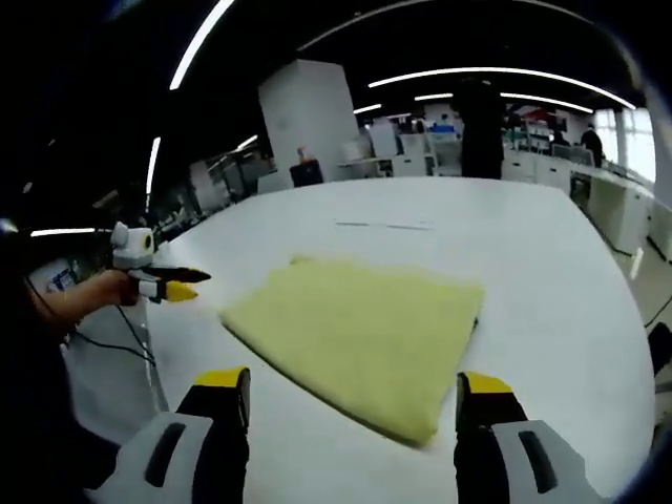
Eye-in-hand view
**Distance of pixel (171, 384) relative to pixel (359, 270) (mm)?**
375mm.

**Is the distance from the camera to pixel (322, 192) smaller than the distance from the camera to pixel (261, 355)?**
No.

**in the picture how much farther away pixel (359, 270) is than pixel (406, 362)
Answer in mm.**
180mm.

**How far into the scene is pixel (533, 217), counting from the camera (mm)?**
417mm.

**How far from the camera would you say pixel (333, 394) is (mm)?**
194mm.

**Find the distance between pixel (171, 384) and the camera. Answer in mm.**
229mm.

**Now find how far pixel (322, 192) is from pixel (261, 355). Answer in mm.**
967mm.

